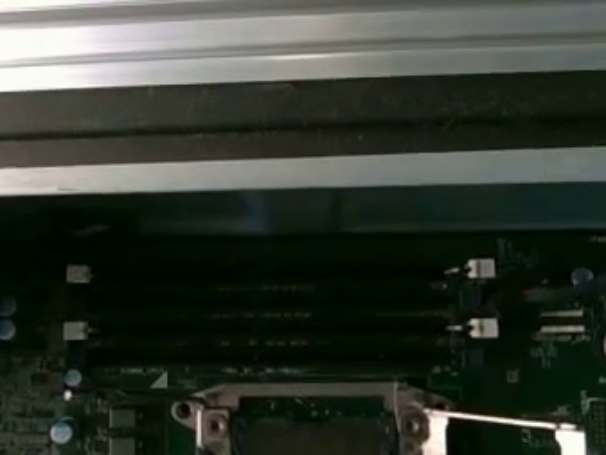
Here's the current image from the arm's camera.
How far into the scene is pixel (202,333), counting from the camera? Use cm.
26.3
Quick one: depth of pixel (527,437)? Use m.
0.259
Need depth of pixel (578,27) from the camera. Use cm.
30.4
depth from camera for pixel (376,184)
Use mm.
120
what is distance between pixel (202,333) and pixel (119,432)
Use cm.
4.7
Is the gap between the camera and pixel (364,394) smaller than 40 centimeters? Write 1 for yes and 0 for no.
1
